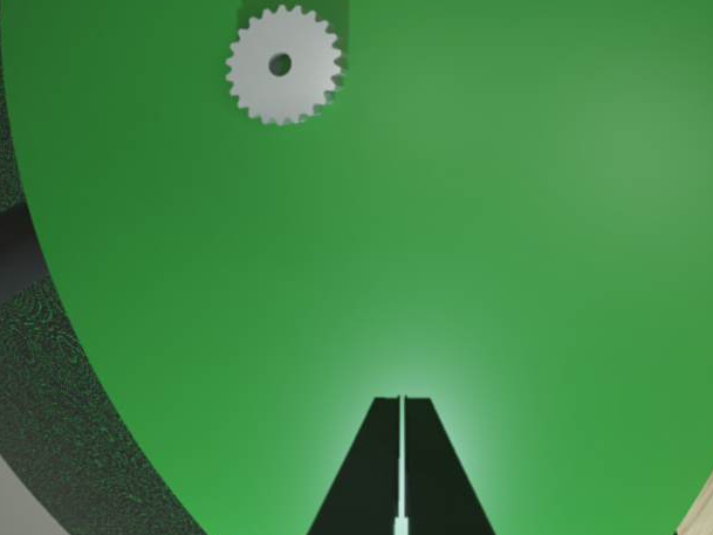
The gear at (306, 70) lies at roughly 15.0 centimetres from the camera.
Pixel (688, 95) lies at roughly 12.4 centimetres from the camera.
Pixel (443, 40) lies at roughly 14.5 centimetres from the camera.
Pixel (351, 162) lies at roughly 17.5 centimetres from the camera.
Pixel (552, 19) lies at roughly 13.0 centimetres from the camera.
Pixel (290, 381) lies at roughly 23.5 centimetres from the camera.
